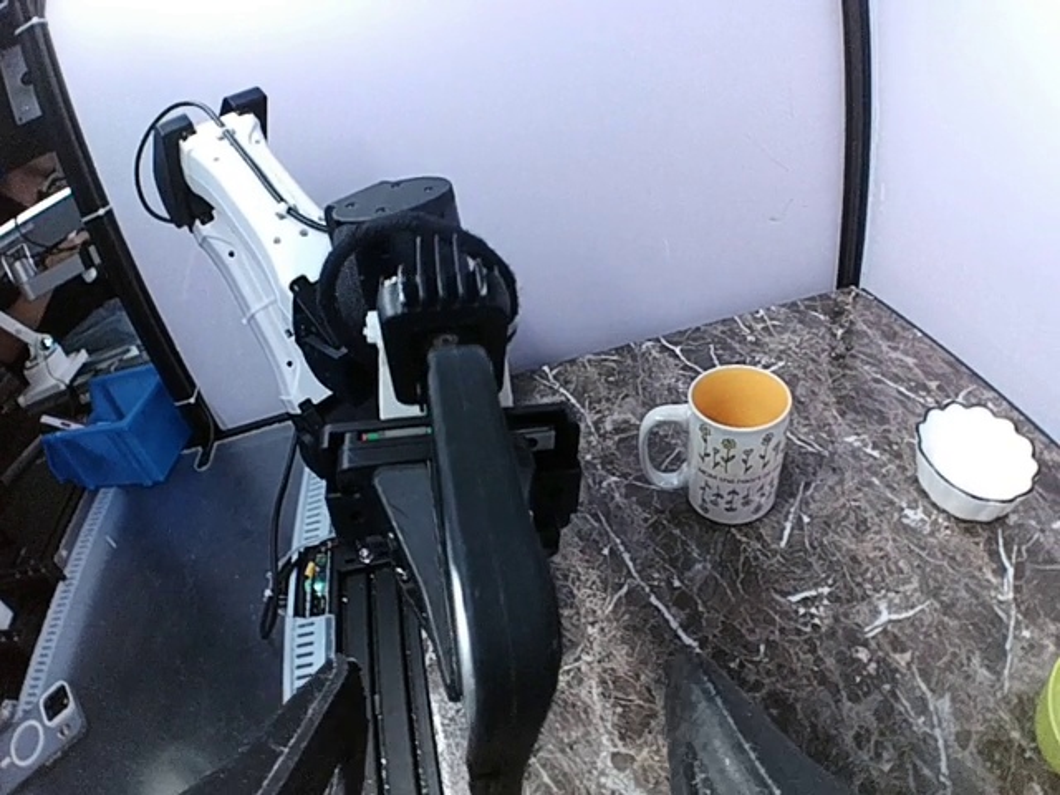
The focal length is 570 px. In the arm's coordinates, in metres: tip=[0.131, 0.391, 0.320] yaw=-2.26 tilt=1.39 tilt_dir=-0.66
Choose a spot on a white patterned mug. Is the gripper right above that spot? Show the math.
White patterned mug: at (726, 489)
Where the gripper would land: (516, 687)
Error right in the picture: about 0.138 m
Error up in the picture: about 0.274 m
Picture right, in the arm's axes = (cos(yaw), sin(yaw)) = (cos(-2.26), sin(-2.26)) = (-0.636, -0.772)
Picture up, in the arm's axes = (-sin(yaw), cos(yaw)) = (0.772, -0.636)
Move = error right * picture right + error up * picture up = 0.138 * (-0.636, -0.772) + 0.274 * (0.772, -0.636) = (0.124, -0.281) m
New position = tip + move = (0.131, 0.391) + (0.124, -0.281) = (0.255, 0.110) m
Length of the move = sqrt(0.124^2 + (-0.281)^2) = 0.307 m
Lined up (within 0.02 m)? 0.307 >= 0.02, so no
